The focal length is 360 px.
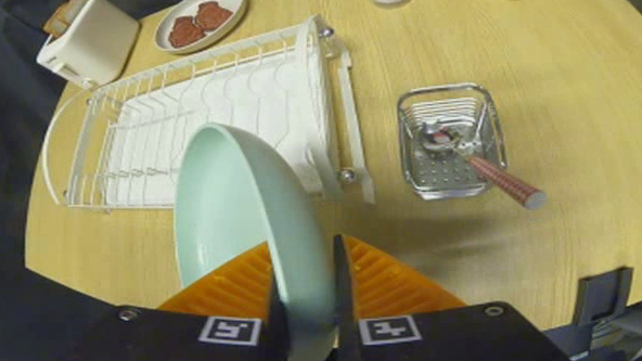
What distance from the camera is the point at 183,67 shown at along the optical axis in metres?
0.514

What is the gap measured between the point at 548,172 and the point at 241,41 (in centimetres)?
40.3

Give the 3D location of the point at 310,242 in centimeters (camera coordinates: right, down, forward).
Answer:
(-0.3, 2.5, 12.1)

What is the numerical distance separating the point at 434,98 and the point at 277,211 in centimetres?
24.1

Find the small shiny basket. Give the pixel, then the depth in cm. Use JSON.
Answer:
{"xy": [447, 176], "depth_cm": 33.0}

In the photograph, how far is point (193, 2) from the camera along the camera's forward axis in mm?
556

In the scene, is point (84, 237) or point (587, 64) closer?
point (587, 64)

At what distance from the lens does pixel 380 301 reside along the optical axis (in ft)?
0.330

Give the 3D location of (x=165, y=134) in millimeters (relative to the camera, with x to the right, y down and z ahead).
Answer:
(-224, -69, 475)

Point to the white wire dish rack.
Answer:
(206, 116)

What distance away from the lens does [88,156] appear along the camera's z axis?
513 mm

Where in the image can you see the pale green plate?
(238,215)

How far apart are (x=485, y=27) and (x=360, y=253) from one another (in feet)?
1.284

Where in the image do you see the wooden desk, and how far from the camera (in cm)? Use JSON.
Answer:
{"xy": [595, 95], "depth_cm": 29.7}

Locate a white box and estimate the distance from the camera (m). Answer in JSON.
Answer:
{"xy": [88, 39], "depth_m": 0.496}

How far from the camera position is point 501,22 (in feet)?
1.195

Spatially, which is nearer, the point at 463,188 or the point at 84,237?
the point at 463,188

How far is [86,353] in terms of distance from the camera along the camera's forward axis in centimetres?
6.2

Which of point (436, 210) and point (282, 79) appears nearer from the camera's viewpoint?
point (436, 210)

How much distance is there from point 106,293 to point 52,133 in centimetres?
44.4

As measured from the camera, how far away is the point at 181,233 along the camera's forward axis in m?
0.251

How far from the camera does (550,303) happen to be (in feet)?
0.864
